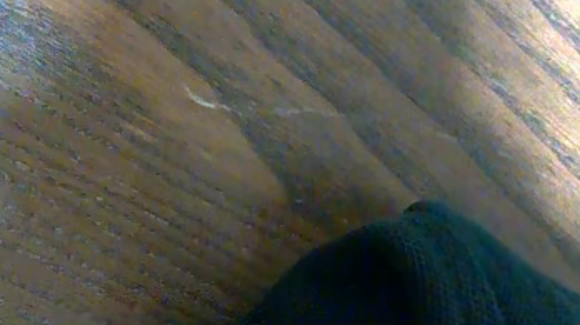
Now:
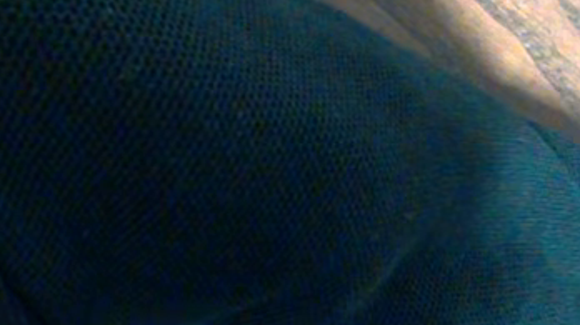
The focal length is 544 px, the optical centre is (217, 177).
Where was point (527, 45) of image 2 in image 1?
out of view
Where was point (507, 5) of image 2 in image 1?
out of view
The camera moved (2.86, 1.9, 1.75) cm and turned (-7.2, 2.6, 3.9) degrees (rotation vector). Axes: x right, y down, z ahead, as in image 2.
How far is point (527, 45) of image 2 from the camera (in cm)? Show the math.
Same point in image 1: out of view, so can't triangulate
Depth by eye ≈ 12.2 cm
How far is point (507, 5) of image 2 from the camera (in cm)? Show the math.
Same point in image 1: out of view, so can't triangulate
Depth by eye ≈ 11.7 cm
